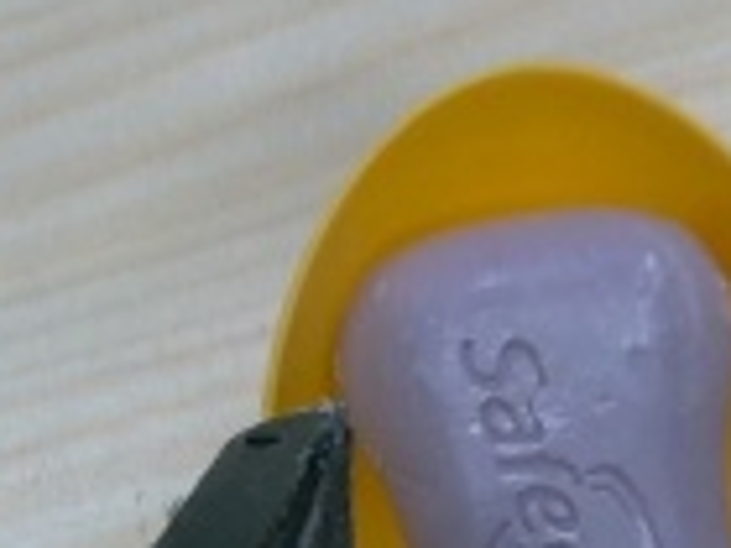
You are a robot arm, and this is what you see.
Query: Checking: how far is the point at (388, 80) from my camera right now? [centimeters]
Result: 20.8 centimeters
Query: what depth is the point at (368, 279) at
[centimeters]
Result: 15.0 centimeters
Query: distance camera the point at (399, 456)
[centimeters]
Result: 13.3 centimeters
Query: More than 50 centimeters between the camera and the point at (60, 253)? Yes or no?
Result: no
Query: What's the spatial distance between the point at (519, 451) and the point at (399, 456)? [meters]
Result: 0.014 meters
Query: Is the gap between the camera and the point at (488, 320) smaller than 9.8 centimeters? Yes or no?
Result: no
